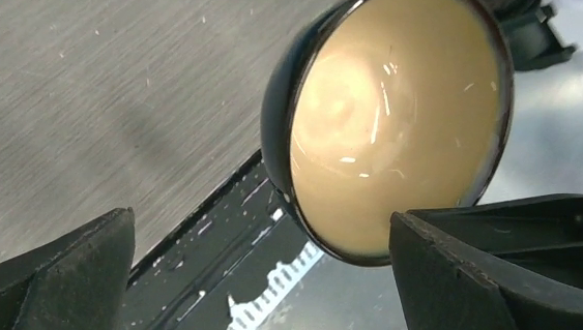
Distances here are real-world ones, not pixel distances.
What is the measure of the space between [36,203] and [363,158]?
0.273 m

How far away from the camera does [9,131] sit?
0.336m

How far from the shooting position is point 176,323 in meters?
0.413

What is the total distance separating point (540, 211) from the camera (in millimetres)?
202

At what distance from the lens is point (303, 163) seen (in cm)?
20.9

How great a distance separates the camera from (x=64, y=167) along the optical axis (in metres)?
0.358

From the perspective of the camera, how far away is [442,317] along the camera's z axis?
10.5 centimetres

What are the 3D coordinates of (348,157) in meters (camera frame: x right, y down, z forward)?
(0.028, -0.004, 0.224)

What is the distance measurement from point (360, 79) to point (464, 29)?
0.049 metres

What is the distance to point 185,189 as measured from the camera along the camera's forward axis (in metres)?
0.410

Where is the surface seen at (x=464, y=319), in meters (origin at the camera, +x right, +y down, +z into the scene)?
(0.036, 0.032, 0.094)

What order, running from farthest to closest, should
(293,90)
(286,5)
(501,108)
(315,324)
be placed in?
(315,324), (286,5), (501,108), (293,90)

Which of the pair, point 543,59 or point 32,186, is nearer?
point 32,186

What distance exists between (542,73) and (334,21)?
615 mm

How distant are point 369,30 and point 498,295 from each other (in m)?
0.141

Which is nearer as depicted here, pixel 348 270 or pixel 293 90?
pixel 293 90

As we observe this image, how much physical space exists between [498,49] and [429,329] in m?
0.139

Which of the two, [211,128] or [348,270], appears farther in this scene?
[348,270]

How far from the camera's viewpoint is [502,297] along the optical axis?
0.258 ft

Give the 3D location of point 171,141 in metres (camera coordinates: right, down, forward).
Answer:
(-0.109, -0.022, 0.400)

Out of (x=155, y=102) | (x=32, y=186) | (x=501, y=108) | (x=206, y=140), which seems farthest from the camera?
(x=206, y=140)

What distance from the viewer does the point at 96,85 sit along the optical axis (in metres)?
0.365

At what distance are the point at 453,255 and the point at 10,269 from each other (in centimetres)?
9.3
